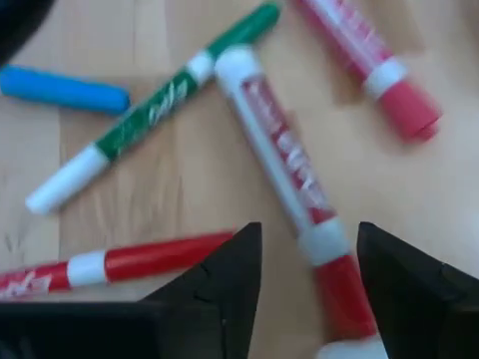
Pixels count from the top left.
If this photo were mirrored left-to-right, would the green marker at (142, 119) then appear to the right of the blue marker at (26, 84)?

No

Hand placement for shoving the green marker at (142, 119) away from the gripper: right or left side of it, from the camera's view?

Right

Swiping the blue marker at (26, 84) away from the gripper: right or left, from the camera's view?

Left

